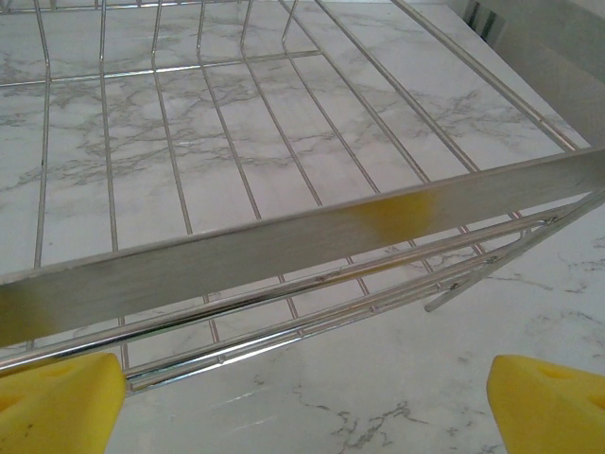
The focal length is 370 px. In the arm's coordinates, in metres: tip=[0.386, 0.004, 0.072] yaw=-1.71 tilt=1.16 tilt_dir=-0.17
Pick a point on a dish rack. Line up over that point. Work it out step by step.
Dish rack: at (47, 300)
Going straight down, the gripper lands at: (294, 433)
Error right in the picture ≈ -0.046 m
Error up in the picture ≈ -0.003 m
Picture right, in the arm's axes = (cos(yaw), sin(yaw)) = (cos(-1.71), sin(-1.71)) = (-0.139, -0.990)
Picture up, in the arm's axes = (-sin(yaw), cos(yaw)) = (0.990, -0.139)
Move = error right · picture right + error up · picture up = -0.046 · (-0.139, -0.990) + (-0.003) · (0.990, -0.139) = (0.003, 0.046) m
New position = tip + move = (0.386, 0.004) + (0.003, 0.046) = (0.389, 0.050) m
Distance to move = √(0.003² + 0.046²) = 0.046 m
Lined up before moving (within 0.02 m)? 0.046 ≥ 0.02, so no
